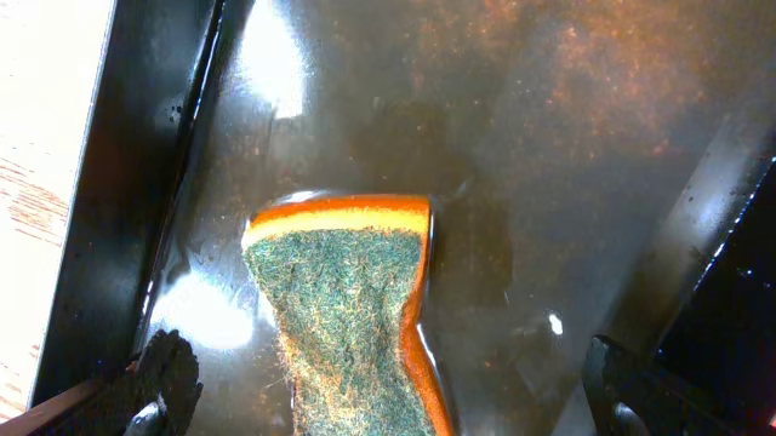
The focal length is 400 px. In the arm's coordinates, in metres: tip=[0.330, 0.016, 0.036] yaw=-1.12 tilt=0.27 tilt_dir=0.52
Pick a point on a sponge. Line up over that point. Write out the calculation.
Sponge: at (337, 250)
Going straight down, the gripper lands at: (387, 325)
Offset right in the picture ≈ -0.013 m
Offset up in the picture ≈ 0.023 m
Picture right, in the arm's axes = (cos(yaw), sin(yaw)) = (cos(-1.12), sin(-1.12)) = (0.436, -0.900)
Picture up, in the arm's axes = (-sin(yaw), cos(yaw)) = (0.900, 0.436)
Move = offset right · picture right + offset up · picture up = -0.013 · (0.436, -0.900) + 0.023 · (0.900, 0.436) = (0.015, 0.022) m
Target = tip + move = (0.330, 0.016) + (0.015, 0.022) = (0.345, 0.038) m
Distance to move = √(0.015² + 0.022²) = 0.027 m
Lined up before the move (within 0.02 m)? 0.027 ≥ 0.02, so no
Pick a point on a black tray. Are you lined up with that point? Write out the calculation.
Black tray: at (570, 115)
Going straight down, the gripper lands at: (387, 325)
Offset right in the picture ≈ 0.056 m
Offset up in the picture ≈ 0.061 m
Picture right, in the arm's axes = (cos(yaw), sin(yaw)) = (cos(-1.12), sin(-1.12)) = (0.436, -0.900)
Picture up, in the arm's axes = (-sin(yaw), cos(yaw)) = (0.900, 0.436)
Move = offset right · picture right + offset up · picture up = 0.056 · (0.436, -0.900) + 0.061 · (0.900, 0.436) = (0.079, -0.024) m
Target = tip + move = (0.330, 0.016) + (0.079, -0.024) = (0.409, -0.008) m
Distance to move = √(0.079² + (-0.024)²) = 0.083 m
Lined up (within 0.02 m)? 0.083 ≥ 0.02, so no
